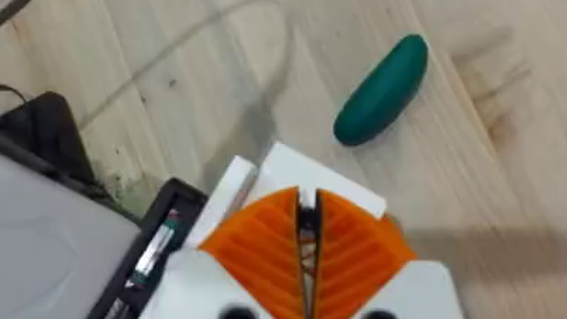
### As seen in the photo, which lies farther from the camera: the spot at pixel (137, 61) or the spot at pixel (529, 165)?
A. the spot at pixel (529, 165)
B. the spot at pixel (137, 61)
B

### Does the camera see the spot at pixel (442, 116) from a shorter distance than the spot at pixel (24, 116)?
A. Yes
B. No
A

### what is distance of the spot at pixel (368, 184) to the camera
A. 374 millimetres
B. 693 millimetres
A

